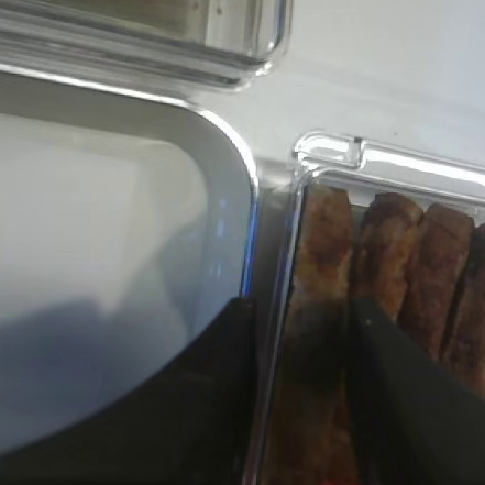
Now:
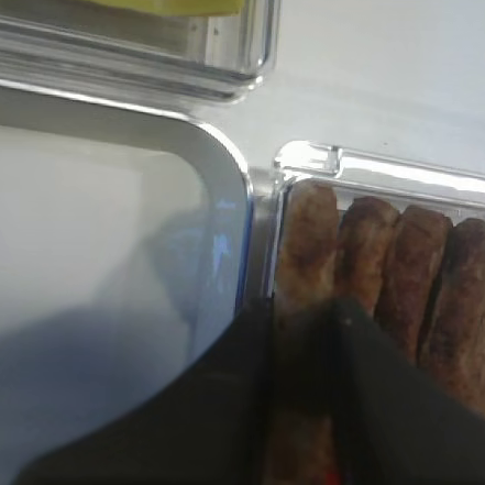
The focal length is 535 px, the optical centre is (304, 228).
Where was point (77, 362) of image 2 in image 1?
[64, 368]
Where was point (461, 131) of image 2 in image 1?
[481, 124]
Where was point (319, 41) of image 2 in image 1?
[331, 24]
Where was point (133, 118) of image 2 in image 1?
[128, 102]
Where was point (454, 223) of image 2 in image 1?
[477, 224]
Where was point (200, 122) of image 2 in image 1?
[201, 109]
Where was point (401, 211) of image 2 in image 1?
[425, 210]
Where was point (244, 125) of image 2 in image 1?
[249, 114]
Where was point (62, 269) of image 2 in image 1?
[48, 267]
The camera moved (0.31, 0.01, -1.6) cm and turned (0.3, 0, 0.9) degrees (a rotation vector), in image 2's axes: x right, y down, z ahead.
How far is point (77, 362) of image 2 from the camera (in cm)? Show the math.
Same point in image 1: (64, 368)
Lens distortion: small
Corrected for the turn = (64, 368) rotated by (-0.3, 0, -0.9) degrees = (66, 375)
Shift in y = 375 - 362 = 13 px
Pixels from centre = 375 - 228 = 147 px
Depth = (focal length * move down - pixels from centre * move ahead) / shift = (535 * 0.01 - 147 * (-1.6)) / 13 = (5.35 - (-235.2)) / 13 = 240.55 / 13 = 18.5 cm
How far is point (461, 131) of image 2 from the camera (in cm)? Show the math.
Same point in image 1: (481, 124)
Lens distortion: small
Corrected for the turn = (481, 124) rotated by (-0.3, 0, -0.9) degrees = (479, 124)
Shift in x = 479 - 461 = 18 px
Pixels from centre = 479 - 304 = 175 px
Depth = (focal length * move right - pixels from centre * move ahead) / shift = (535 * 0.31 - 175 * (-1.6)) / 18 = (165.85 - (-280)) / 18 = 445.85 / 18 = 24.8 cm
